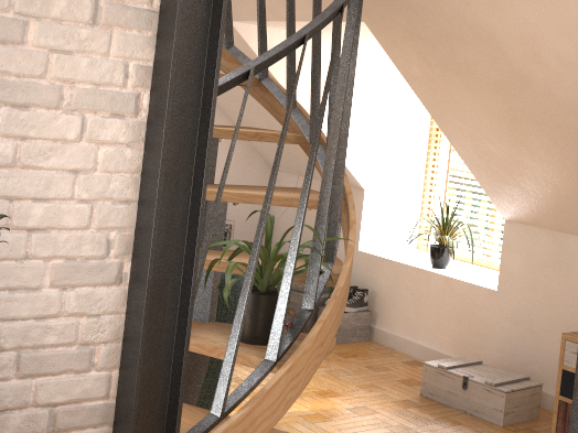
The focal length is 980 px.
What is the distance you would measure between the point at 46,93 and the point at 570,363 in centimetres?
361

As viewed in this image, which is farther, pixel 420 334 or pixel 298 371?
pixel 420 334

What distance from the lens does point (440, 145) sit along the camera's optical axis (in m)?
7.59

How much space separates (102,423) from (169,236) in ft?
1.62

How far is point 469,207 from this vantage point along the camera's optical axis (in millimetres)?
7351

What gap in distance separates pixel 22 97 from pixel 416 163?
5.65 meters

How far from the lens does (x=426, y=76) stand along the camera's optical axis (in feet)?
17.8

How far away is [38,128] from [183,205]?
42 cm

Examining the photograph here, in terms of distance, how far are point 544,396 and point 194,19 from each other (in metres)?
4.26

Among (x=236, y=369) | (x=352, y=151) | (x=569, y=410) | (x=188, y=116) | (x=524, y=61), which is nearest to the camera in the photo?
(x=188, y=116)

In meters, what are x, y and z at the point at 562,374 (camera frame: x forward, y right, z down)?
(5.19, 1.45, 0.84)

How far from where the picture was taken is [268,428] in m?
3.10

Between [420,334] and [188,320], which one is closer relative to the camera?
[188,320]

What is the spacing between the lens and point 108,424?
2610 mm

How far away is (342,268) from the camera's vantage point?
3517 millimetres

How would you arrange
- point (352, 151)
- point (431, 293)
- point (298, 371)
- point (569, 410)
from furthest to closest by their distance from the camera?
point (352, 151) → point (431, 293) → point (569, 410) → point (298, 371)

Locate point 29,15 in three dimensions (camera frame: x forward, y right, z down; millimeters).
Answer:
(2311, -603, -469)

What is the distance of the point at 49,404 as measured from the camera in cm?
251

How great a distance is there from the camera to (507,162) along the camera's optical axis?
564 cm

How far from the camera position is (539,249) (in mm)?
6063

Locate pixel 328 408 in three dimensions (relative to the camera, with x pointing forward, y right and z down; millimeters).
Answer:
(5688, 229, 1075)

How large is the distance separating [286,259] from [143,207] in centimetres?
79

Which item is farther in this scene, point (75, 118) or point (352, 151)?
point (352, 151)
